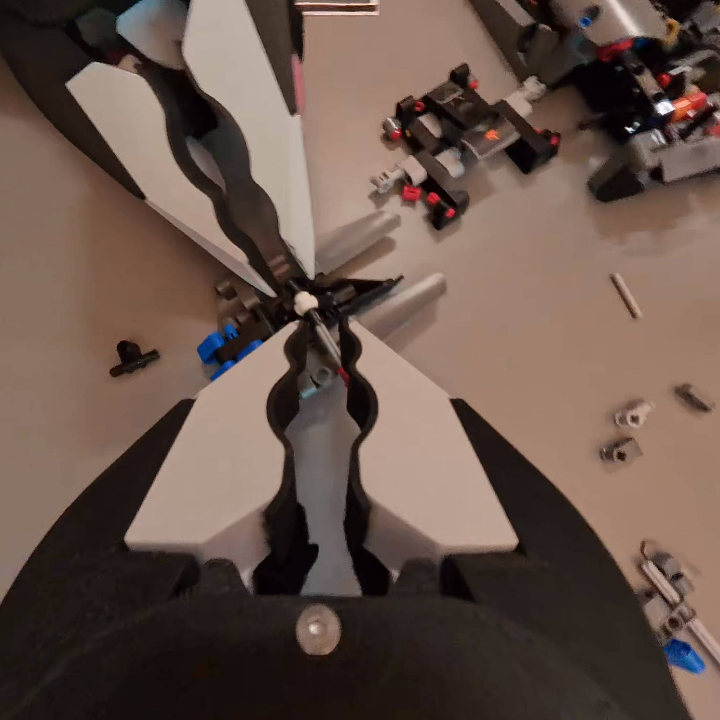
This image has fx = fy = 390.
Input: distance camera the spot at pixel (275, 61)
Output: Around 126 mm.
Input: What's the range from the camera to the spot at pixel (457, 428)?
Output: Around 89 mm.
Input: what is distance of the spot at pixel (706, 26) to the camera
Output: Around 205 mm.
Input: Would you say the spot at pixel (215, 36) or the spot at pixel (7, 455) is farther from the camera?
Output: The spot at pixel (7, 455).
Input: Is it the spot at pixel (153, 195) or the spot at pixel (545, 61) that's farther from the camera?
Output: The spot at pixel (545, 61).
